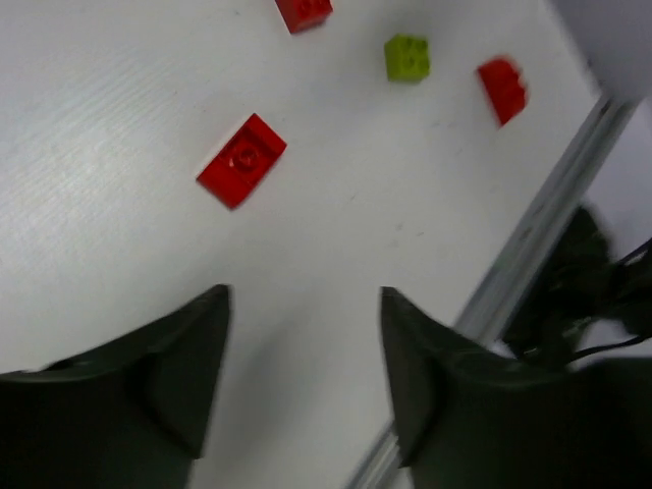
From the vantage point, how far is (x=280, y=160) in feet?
0.976

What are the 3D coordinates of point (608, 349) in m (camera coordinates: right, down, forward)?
(0.348, 0.122, 0.474)

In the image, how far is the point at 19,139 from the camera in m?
0.226

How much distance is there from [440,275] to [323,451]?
0.181 metres

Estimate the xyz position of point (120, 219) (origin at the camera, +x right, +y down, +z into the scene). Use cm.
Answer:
(-12.4, -1.8, 24.9)

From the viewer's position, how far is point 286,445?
0.980 ft

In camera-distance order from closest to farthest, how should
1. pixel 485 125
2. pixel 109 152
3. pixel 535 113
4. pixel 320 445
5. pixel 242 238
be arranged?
pixel 109 152, pixel 242 238, pixel 320 445, pixel 485 125, pixel 535 113

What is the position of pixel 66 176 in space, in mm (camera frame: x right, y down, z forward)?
(-150, -43, 236)

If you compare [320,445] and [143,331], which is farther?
[320,445]

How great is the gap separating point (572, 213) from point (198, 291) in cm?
41.0

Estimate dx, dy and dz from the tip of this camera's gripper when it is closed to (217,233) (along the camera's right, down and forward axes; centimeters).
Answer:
(-6.4, -2.7, 12.7)

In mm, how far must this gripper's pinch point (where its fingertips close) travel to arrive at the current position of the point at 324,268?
165

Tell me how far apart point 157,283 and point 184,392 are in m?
0.177

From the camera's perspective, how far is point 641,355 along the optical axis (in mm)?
498

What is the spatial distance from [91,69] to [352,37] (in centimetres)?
19.8

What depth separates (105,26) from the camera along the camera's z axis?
24.6cm

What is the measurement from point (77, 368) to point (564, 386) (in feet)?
0.249

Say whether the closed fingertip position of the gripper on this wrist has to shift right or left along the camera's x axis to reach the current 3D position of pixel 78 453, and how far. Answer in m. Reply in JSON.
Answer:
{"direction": "left", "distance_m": 0.031}

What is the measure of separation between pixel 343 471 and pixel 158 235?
234 mm

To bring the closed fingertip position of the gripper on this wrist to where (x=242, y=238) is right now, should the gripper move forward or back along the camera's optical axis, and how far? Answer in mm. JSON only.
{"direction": "forward", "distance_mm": 135}

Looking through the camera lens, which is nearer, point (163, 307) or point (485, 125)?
point (163, 307)

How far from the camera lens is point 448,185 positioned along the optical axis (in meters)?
0.372

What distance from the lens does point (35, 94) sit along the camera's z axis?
23.0cm

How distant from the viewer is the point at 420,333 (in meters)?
0.096

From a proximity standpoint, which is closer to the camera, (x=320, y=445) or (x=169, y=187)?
(x=169, y=187)

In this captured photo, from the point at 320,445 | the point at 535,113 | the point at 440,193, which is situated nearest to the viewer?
the point at 320,445

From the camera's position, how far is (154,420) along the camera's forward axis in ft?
0.263
